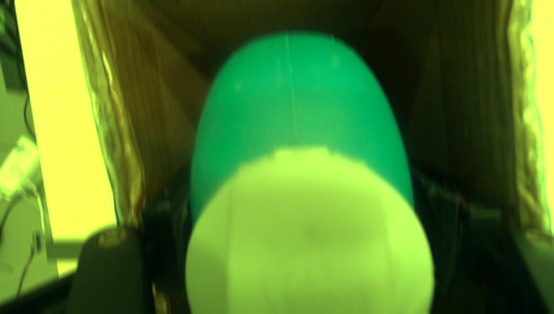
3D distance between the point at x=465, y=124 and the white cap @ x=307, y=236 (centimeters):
5.7
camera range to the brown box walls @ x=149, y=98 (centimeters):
8.9
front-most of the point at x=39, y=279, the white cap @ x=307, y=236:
white cap @ x=307, y=236
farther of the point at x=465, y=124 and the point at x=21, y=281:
point at x=21, y=281
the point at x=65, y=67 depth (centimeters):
26.8
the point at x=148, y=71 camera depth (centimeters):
9.1
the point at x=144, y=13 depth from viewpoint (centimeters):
9.3
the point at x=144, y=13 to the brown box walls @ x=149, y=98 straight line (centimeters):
3.0
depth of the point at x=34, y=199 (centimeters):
103.8
